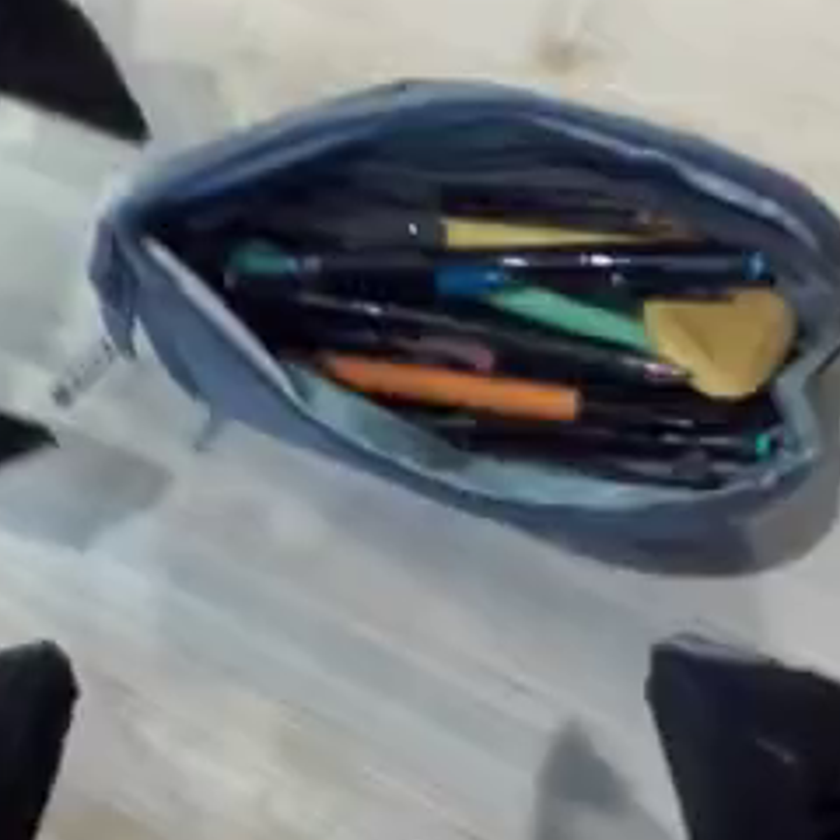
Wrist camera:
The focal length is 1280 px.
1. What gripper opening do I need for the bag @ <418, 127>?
10.2 centimetres.
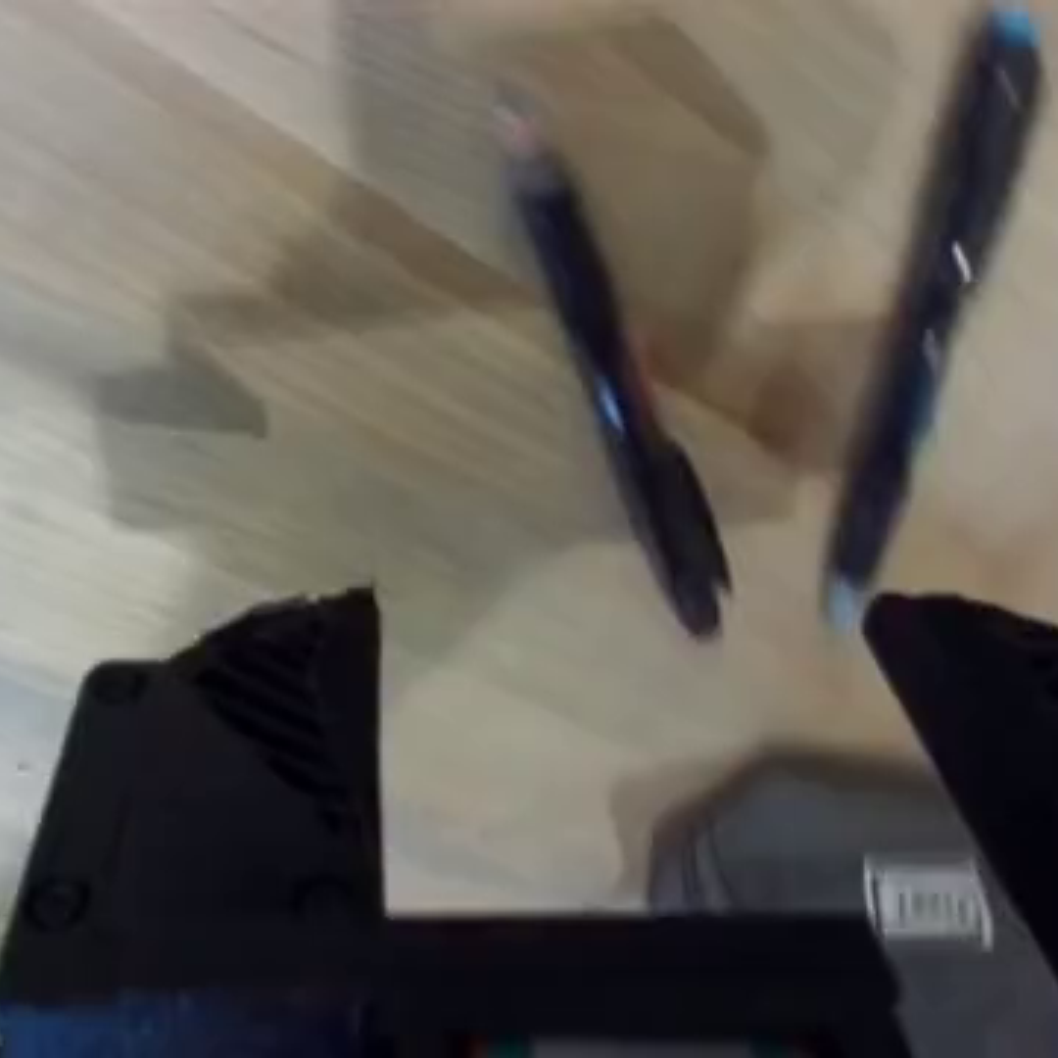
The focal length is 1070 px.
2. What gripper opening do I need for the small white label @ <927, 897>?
2.0 centimetres.
